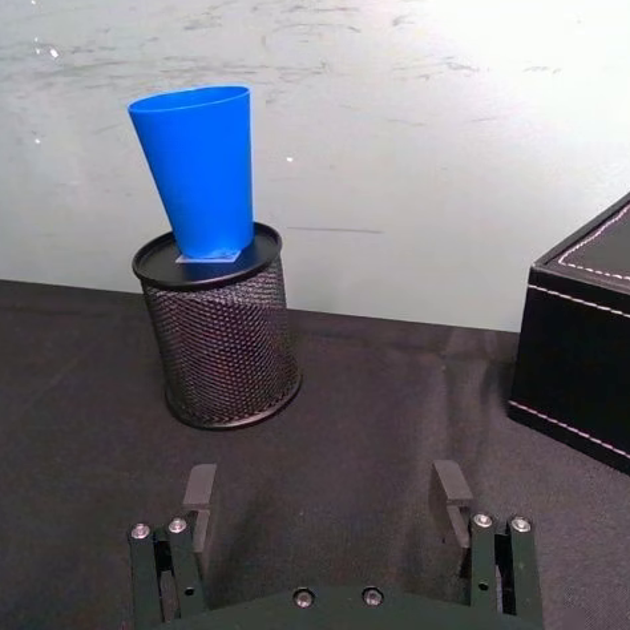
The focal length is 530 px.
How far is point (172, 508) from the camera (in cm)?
26.5
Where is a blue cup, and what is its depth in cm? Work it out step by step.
Location: (201, 169)
Edge pixels: (153, 178), (252, 172)
Size in pixels = √((252 − 153)² + (178 − 172)²) = 99 px
Physical size ≈ 5.1 cm
Depth = focal length × physical size / size in pixels = 530 × 5.1 / 99 = 27.3 cm
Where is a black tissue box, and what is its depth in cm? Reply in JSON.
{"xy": [622, 340], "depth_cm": 22.3}
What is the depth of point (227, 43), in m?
0.587
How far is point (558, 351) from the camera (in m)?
0.249
